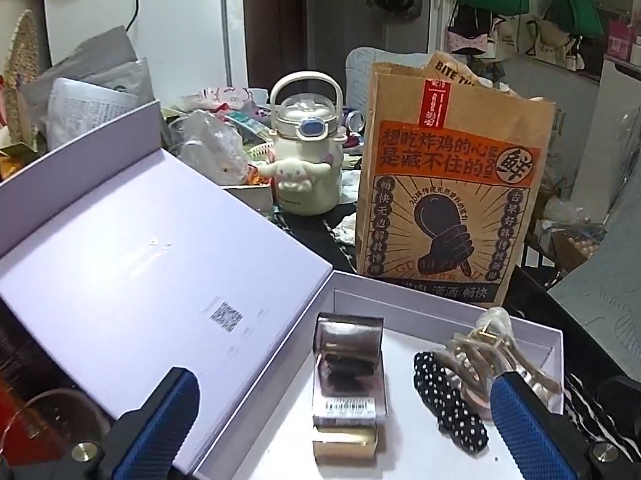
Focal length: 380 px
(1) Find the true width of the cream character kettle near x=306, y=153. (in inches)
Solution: 3 inches
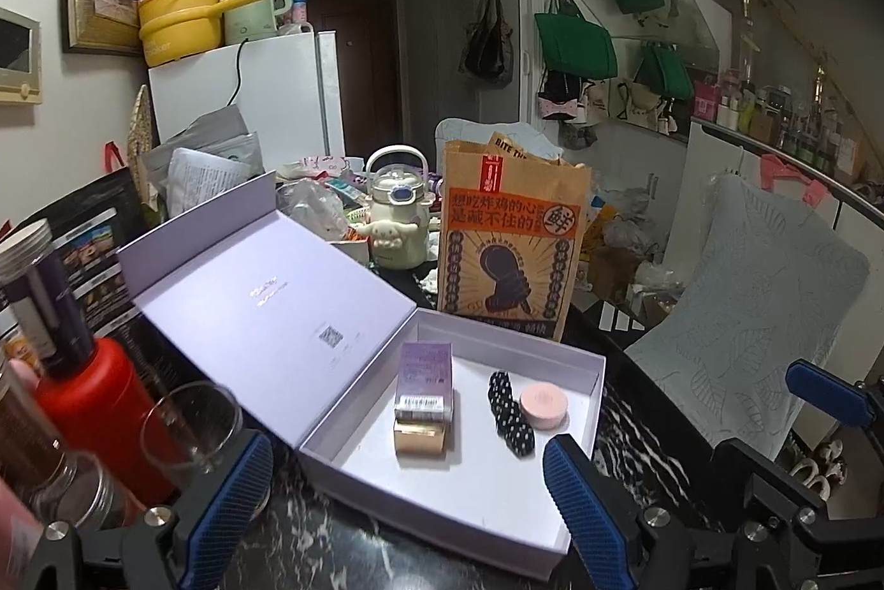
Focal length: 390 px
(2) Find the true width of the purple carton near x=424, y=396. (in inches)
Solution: 2 inches
